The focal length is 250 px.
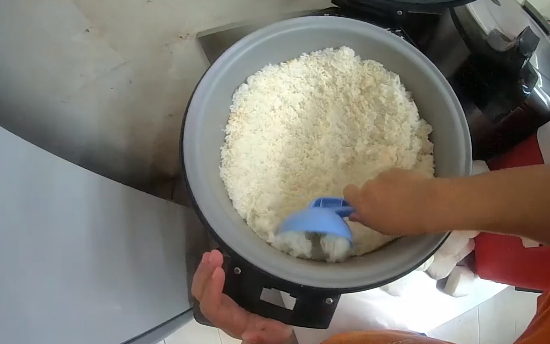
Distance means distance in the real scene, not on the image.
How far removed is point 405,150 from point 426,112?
0.251 ft

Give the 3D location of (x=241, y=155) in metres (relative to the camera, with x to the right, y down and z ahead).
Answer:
(-0.050, -0.024, 0.369)

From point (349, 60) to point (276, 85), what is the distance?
0.125m

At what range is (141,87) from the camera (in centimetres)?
62.5

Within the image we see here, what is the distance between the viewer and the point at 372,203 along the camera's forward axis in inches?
9.88

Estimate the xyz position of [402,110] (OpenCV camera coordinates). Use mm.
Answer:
(183, -89, 324)

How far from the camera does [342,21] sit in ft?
1.028

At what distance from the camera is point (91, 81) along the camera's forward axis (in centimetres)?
55.0

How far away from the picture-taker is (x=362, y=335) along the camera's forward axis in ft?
1.085

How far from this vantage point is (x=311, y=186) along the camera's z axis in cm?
42.8

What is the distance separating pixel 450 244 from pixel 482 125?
0.270 metres

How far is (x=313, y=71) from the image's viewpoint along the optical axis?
0.385m

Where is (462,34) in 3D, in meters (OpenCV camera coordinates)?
(0.335, -0.254, 0.310)

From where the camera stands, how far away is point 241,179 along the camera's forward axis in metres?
0.351

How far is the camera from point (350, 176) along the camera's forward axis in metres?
0.413
